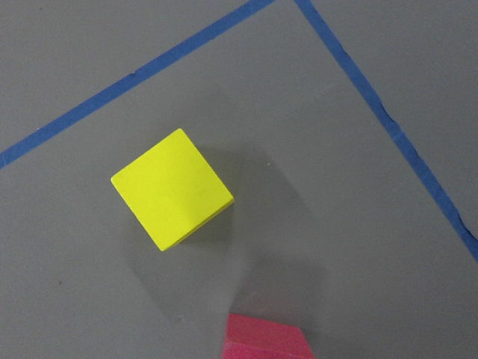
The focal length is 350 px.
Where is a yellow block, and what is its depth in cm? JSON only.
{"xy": [169, 187], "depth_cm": 18.7}
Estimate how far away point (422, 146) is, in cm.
24.8
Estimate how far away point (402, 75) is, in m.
0.251
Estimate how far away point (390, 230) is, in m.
0.244
